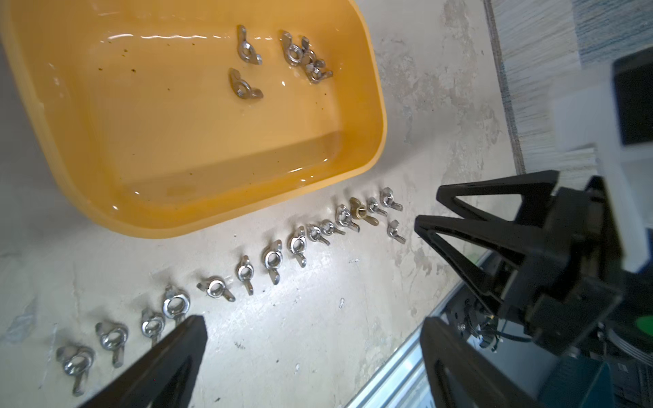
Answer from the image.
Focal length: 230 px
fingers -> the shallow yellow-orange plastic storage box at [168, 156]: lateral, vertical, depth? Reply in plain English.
4.9 inches to the left, 1.2 inches up and 4.9 inches forward from the fingertips.

